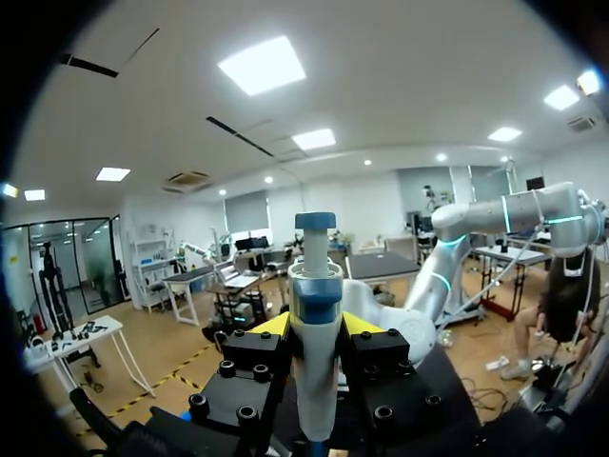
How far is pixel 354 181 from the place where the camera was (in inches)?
203.47

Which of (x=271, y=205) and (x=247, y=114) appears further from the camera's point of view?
(x=271, y=205)

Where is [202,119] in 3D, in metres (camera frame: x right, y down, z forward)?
(-1.254, -1.325, 1.718)

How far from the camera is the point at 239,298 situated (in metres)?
2.893

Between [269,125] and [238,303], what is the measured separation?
245.9cm

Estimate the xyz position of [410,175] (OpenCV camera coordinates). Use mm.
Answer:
(2622, -1695, 4886)

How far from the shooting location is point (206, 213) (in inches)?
215.50

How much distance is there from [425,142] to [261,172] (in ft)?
11.123

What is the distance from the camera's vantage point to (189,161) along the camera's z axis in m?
2.706

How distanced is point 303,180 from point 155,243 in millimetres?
4123

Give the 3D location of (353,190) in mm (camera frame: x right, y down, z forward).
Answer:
(1037, -1243, 5192)

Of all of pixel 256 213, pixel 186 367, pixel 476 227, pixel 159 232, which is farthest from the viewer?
pixel 256 213

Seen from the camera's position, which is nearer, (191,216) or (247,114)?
(247,114)

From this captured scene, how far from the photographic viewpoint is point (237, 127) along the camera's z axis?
2.131m

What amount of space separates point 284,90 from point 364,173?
386.8 centimetres

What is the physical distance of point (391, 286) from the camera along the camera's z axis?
3.429 metres

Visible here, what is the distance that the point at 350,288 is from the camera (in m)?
0.341

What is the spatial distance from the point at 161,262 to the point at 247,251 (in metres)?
2.716

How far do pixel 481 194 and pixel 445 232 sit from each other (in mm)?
6078

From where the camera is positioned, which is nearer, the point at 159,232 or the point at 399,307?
the point at 399,307

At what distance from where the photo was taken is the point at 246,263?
5483 mm

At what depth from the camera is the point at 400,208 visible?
16.448 feet

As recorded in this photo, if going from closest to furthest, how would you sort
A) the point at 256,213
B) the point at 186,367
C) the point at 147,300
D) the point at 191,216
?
the point at 186,367
the point at 147,300
the point at 191,216
the point at 256,213
